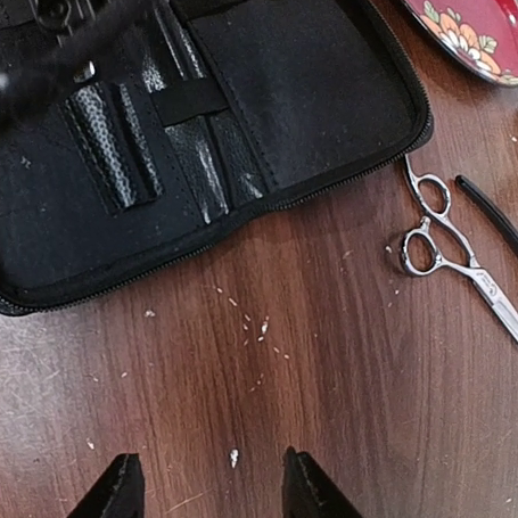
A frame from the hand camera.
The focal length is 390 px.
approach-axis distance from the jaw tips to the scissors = 100 mm.
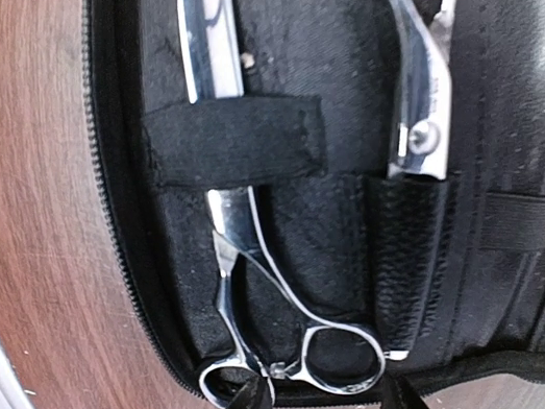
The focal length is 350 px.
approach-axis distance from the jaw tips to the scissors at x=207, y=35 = 7 mm.
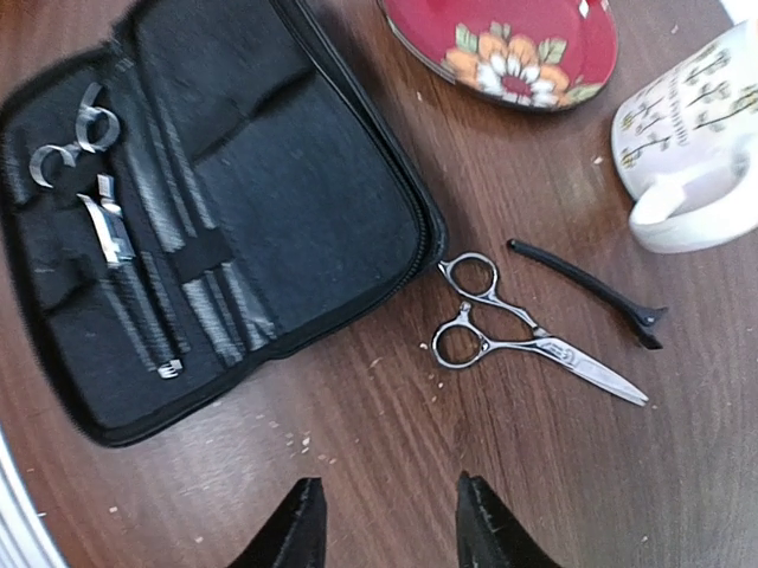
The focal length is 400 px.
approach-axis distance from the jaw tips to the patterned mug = 101 mm.
